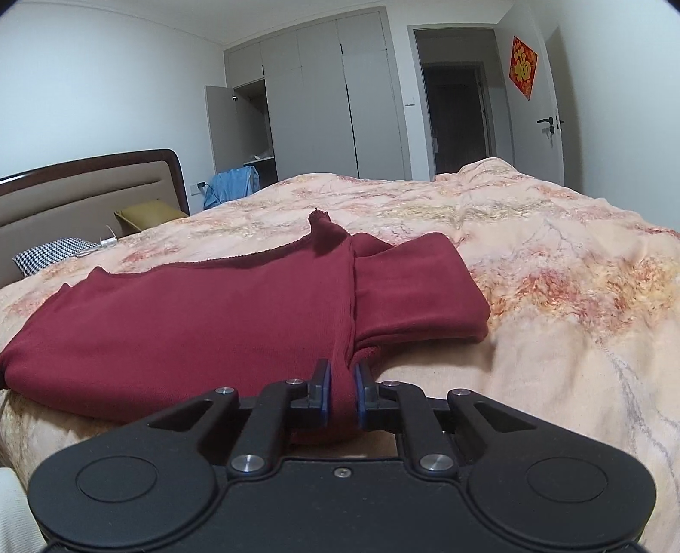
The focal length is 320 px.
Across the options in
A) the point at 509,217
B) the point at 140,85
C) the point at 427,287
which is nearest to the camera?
the point at 427,287

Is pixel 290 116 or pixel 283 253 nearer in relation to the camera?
pixel 283 253

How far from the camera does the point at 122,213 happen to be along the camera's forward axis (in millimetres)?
1593

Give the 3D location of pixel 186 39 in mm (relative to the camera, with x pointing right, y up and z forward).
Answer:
(-1515, 2368, 2261)

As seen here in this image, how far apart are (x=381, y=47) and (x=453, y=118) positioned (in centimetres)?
182.5

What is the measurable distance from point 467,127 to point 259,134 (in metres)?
2.766

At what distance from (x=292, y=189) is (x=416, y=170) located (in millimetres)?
1611

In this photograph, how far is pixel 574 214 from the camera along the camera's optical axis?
405 mm

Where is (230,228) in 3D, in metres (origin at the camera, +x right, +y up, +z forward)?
(-0.269, 0.120, 0.754)

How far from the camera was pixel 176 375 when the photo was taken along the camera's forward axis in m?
0.143

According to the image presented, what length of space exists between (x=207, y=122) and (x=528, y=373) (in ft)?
10.928

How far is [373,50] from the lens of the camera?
97.85 inches

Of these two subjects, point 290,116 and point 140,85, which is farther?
point 290,116

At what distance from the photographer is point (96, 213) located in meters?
1.468

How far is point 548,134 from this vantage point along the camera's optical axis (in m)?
1.802

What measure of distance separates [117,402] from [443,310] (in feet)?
0.623

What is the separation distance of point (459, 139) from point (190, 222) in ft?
12.961

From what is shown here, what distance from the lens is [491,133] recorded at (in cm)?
370.8

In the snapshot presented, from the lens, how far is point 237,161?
3.194 meters

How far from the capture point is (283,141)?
3013mm

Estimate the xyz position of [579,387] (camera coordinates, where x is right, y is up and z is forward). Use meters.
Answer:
(0.126, -0.056, 0.126)

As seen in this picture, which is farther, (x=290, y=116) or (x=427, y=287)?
(x=290, y=116)

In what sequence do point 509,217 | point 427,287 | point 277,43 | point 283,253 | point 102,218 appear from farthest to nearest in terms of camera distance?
point 277,43
point 102,218
point 509,217
point 283,253
point 427,287
